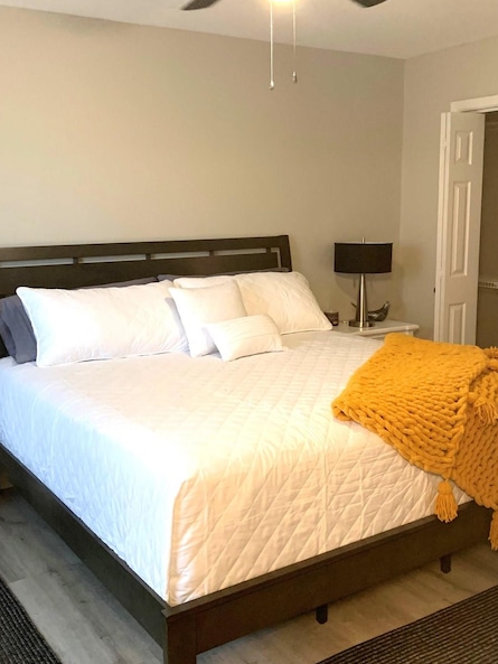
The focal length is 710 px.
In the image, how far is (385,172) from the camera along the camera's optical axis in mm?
5038

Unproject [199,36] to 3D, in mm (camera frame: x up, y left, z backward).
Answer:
(1678, 280, -4080)

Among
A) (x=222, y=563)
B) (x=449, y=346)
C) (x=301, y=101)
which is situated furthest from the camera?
(x=301, y=101)

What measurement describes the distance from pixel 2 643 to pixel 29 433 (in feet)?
2.77

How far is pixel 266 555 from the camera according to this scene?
6.95 feet

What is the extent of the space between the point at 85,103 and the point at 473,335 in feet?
9.65

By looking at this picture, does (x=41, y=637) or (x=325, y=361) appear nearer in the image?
(x=41, y=637)

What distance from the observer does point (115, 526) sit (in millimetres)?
2237

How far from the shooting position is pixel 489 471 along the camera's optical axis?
2.64m

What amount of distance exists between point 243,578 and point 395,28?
129 inches

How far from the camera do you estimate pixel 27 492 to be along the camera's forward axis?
303cm

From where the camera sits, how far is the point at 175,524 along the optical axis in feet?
6.34

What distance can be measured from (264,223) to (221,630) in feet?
9.58

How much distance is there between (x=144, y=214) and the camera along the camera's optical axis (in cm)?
403

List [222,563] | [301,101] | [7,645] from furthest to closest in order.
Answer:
[301,101] > [7,645] > [222,563]

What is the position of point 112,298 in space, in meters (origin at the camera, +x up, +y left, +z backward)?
(0.17, 0.67, -3.51)

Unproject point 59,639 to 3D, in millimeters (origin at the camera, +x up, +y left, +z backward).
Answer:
(-1061, 652, -2427)

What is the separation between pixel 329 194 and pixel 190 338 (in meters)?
1.82

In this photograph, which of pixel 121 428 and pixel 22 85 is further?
pixel 22 85

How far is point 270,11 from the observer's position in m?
3.54

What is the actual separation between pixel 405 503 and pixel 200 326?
1.43 m

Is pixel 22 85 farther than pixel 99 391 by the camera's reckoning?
Yes

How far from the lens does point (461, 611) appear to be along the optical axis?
2.57 meters
